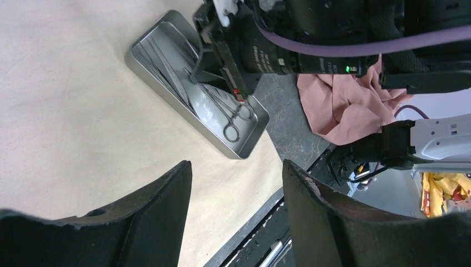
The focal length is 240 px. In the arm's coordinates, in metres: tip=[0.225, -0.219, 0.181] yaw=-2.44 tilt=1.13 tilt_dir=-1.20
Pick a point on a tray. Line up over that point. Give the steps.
Tray: pixel (172, 30)
Where the gripper would land: (156, 166)
Offset right in the image ~ 0.011 m
Offset up in the image ~ 0.177 m
Image right, in the arm's axes = (cos(yaw), sin(yaw)) = (cos(-2.44), sin(-2.44)) = (-0.764, -0.645)
Image up, in the arm's axes = (-sin(yaw), cos(yaw)) = (0.645, -0.764)
Move = offset right * image right + offset up * image up = 0.011 * (-0.764, -0.645) + 0.177 * (0.645, -0.764) = (0.106, -0.142) m
New position = tip + move = (0.225, -0.219) + (0.106, -0.142) = (0.331, -0.361) m
Length of the move = sqrt(0.106**2 + (-0.142)**2) = 0.177 m
Lined up before the move (within 0.02 m)? 0.177 >= 0.02, so no
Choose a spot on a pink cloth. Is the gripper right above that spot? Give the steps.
Pink cloth: pixel (349, 107)
Where the gripper would land: (156, 166)
Offset right in the image ~ 0.370 m
Offset up in the image ~ 0.119 m
Image right, in the arm's axes = (cos(yaw), sin(yaw)) = (cos(-2.44), sin(-2.44)) = (-0.764, -0.645)
Image up, in the arm's axes = (-sin(yaw), cos(yaw)) = (0.645, -0.764)
Move = offset right * image right + offset up * image up = 0.370 * (-0.764, -0.645) + 0.119 * (0.645, -0.764) = (-0.206, -0.330) m
New position = tip + move = (0.225, -0.219) + (-0.206, -0.330) = (0.019, -0.549) m
Length of the move = sqrt((-0.206)**2 + (-0.330)**2) = 0.389 m
Lined up (within 0.02 m)? 0.389 >= 0.02, so no
